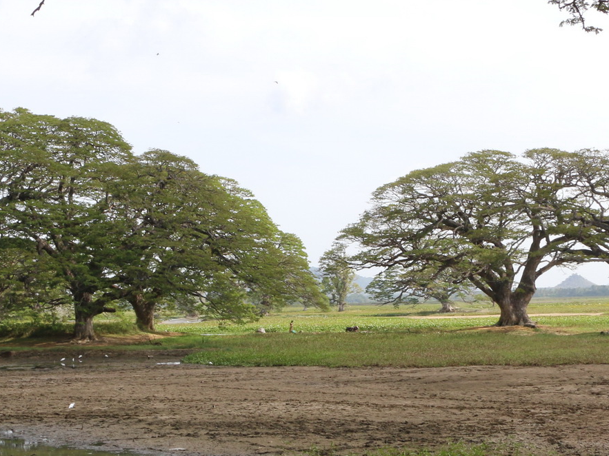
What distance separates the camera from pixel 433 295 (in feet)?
129

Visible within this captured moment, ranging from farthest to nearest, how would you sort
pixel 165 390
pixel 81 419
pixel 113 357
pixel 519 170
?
pixel 519 170 > pixel 113 357 > pixel 165 390 > pixel 81 419

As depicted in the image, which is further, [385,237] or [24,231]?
[385,237]

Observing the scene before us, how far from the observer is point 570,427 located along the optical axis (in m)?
12.1

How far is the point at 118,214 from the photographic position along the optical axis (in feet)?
114

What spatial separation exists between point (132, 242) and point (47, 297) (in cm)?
513

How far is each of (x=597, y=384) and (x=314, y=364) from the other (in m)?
8.42

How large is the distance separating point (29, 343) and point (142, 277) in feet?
20.8

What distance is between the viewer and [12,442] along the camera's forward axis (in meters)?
12.2

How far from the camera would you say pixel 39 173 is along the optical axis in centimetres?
3460

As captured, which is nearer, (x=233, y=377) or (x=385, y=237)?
(x=233, y=377)

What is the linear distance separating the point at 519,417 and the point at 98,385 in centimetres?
1088

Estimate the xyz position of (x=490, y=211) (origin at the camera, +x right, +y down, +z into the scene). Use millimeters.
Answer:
(9463, -789, 39374)

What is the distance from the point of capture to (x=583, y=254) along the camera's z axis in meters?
36.6

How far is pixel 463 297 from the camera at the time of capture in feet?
138

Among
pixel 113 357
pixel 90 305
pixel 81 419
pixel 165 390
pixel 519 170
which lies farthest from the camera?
pixel 519 170

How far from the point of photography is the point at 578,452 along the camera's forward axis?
10174 millimetres

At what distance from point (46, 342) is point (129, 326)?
6.04 metres

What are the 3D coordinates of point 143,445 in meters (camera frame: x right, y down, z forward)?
(-2.57, 3.48, 11.63)

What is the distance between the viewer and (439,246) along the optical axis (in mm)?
38014

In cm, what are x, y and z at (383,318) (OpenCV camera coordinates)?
(652, 771, 6320)

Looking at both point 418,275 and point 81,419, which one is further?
point 418,275

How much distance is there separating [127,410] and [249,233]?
21.4 metres
